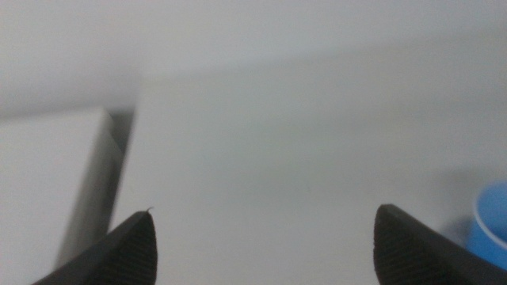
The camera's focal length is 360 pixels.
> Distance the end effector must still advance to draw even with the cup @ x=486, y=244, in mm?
131
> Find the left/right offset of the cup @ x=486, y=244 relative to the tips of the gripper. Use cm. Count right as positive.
+18.0
